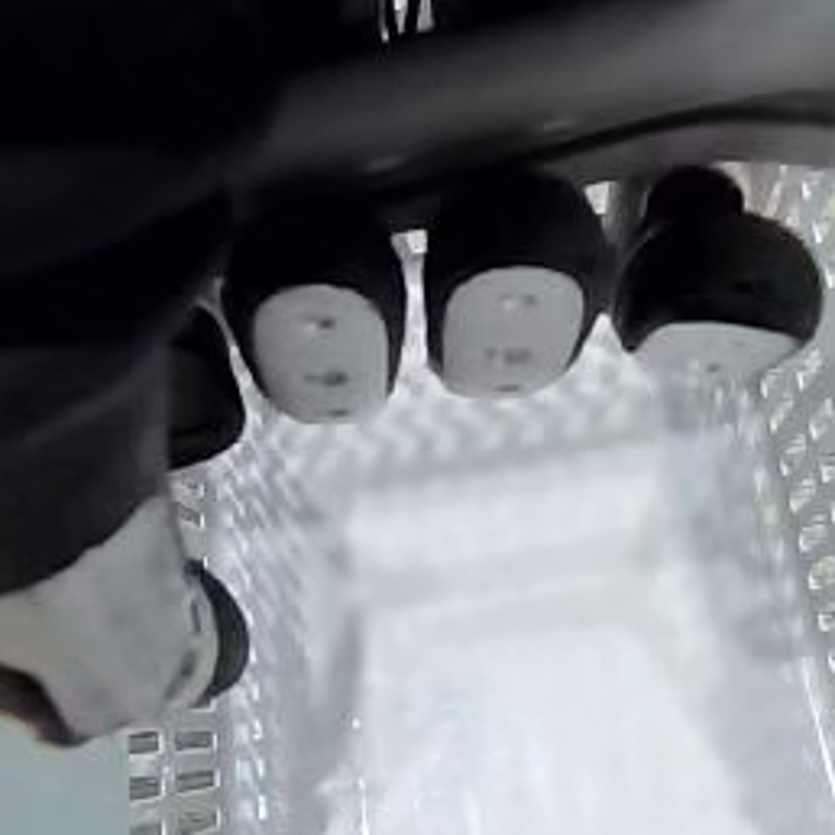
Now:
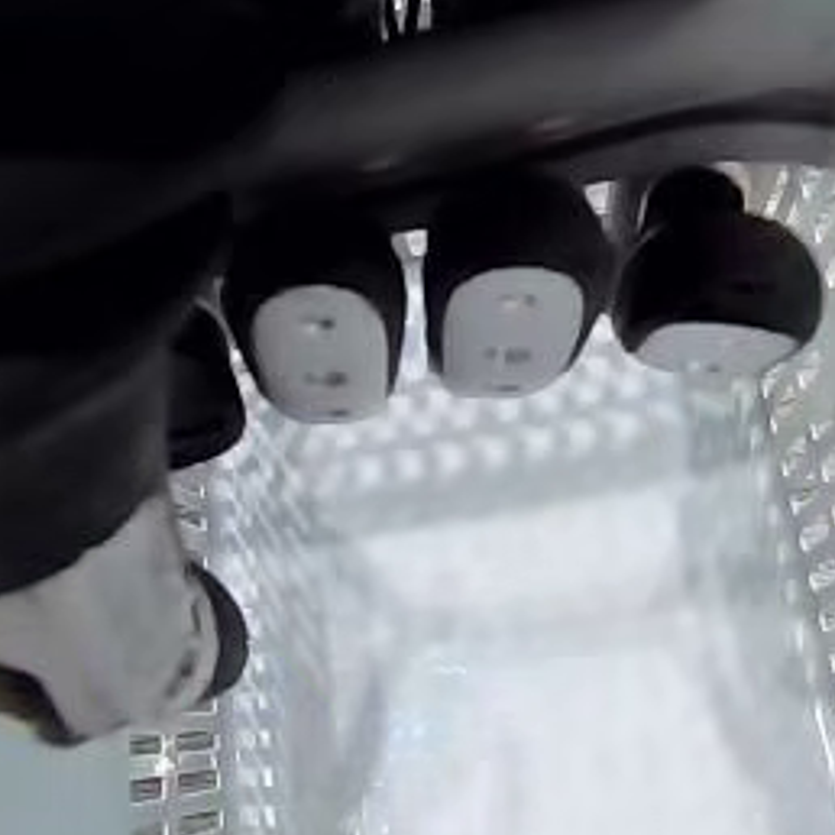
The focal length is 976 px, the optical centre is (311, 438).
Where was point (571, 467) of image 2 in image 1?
[569, 464]
